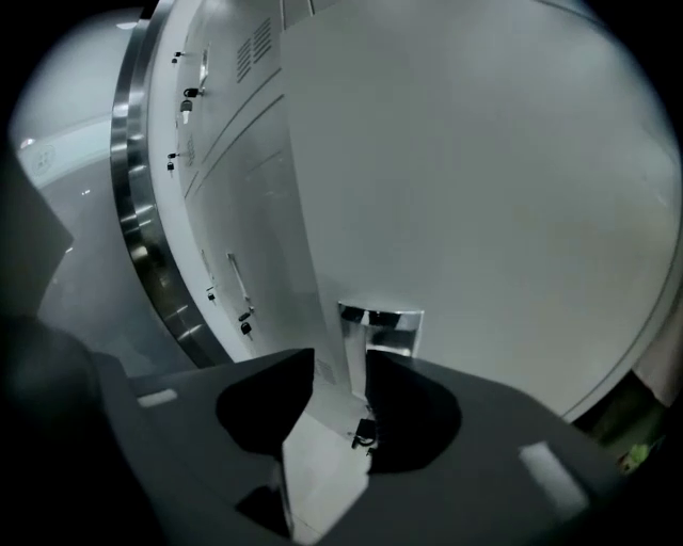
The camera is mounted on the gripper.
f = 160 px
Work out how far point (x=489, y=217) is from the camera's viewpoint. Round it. 6 centimeters.
